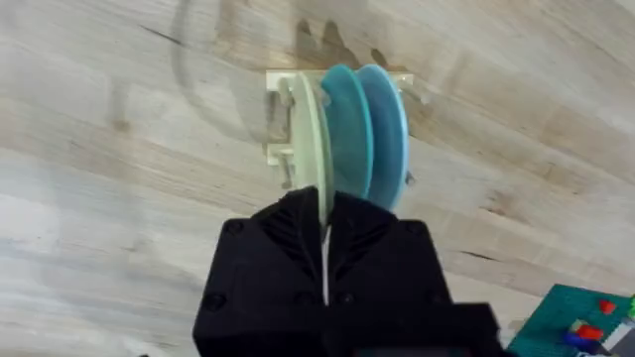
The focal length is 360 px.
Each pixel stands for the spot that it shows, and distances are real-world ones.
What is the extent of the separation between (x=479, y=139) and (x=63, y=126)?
37.9 cm

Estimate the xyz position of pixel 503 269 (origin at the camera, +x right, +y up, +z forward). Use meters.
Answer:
(0.228, -0.121, 0.456)

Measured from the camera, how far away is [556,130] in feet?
1.233

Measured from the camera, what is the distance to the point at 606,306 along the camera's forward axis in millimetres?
505

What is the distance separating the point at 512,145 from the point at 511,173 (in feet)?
0.110

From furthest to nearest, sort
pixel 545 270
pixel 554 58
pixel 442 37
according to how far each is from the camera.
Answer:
1. pixel 545 270
2. pixel 554 58
3. pixel 442 37

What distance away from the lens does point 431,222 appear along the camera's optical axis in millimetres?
404

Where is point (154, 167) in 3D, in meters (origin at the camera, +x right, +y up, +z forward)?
(-0.151, 0.006, 0.327)

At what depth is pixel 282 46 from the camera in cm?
29.8

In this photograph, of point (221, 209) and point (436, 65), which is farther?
point (221, 209)

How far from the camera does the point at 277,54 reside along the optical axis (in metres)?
0.299

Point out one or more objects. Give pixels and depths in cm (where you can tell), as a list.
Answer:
- teal box (585, 322): 52.1 cm
- cream plate (316, 130)
- rack (283, 149): 32.5 cm

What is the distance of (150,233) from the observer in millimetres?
356

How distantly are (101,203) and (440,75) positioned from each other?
331 mm

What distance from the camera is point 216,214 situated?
358 mm

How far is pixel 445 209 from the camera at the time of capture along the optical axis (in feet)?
1.310

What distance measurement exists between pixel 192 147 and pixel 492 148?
295 mm

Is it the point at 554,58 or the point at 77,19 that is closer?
the point at 77,19
